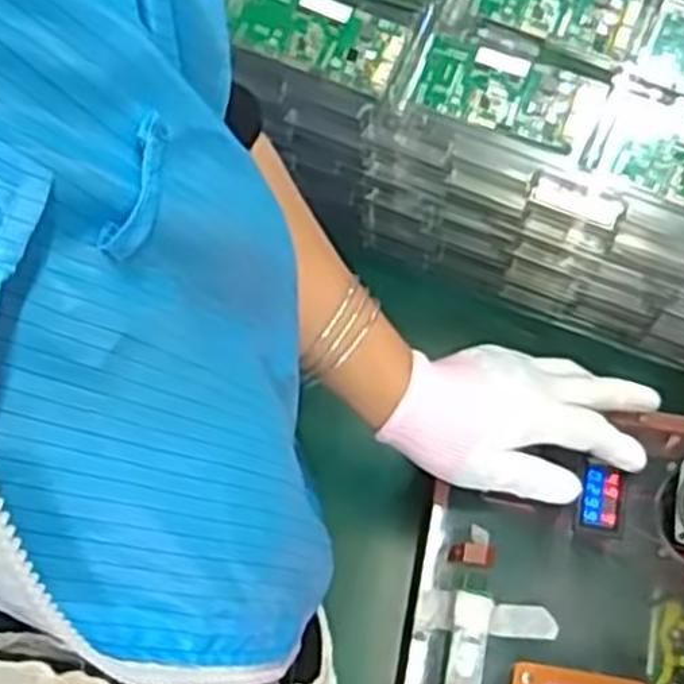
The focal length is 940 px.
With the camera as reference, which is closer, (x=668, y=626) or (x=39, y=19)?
(x=39, y=19)

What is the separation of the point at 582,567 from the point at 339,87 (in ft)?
1.019

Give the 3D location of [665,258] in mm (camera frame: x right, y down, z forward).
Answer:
(181, -45, 525)

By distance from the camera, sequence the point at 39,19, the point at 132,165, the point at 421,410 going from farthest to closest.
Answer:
1. the point at 421,410
2. the point at 132,165
3. the point at 39,19

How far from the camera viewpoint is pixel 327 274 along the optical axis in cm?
49.1

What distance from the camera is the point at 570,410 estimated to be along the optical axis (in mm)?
515

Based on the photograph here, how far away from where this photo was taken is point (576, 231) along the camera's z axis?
542 millimetres

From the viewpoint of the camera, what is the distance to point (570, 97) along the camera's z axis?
541 millimetres

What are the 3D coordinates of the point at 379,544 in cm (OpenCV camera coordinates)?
(2.6, 14.0, 63.8)

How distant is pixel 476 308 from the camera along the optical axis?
681 mm

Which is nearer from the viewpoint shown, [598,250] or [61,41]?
[61,41]

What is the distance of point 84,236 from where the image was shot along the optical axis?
0.245m

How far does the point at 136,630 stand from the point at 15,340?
83 millimetres

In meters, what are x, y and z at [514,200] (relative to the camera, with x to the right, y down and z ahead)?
(0.098, -0.078, 0.541)

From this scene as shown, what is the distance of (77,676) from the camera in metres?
0.228

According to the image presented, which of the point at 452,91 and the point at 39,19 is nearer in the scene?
the point at 39,19

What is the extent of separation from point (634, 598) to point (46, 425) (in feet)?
1.353

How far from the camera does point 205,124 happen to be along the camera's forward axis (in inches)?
11.10

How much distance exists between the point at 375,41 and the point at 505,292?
184 mm

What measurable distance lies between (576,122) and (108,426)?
37.7 cm

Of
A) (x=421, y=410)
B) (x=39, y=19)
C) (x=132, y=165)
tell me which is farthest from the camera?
(x=421, y=410)

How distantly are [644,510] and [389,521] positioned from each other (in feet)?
0.566

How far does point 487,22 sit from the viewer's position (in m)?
0.562
